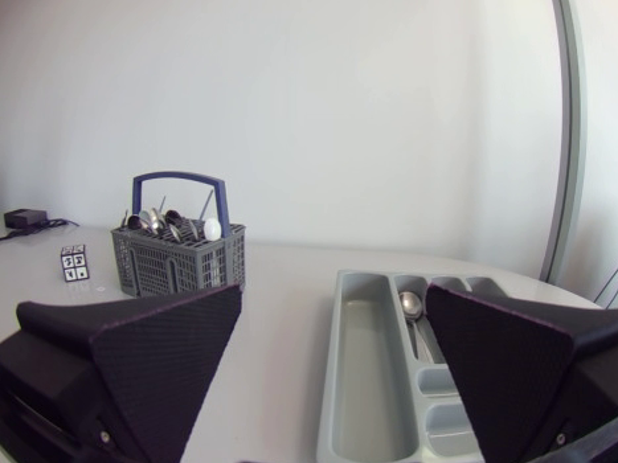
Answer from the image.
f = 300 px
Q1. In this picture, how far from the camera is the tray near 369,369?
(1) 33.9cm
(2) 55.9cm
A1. 1

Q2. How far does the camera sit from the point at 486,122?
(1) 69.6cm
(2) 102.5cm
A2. 1

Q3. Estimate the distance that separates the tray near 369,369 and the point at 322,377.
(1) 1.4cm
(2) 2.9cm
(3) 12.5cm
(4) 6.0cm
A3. 4

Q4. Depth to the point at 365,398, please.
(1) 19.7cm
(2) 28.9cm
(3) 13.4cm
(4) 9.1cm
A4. 2

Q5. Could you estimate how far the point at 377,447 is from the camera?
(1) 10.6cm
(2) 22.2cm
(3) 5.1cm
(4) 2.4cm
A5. 2

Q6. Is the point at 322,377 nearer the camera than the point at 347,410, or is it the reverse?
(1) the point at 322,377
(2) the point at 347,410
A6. 2

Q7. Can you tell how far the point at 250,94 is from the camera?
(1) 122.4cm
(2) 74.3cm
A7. 2

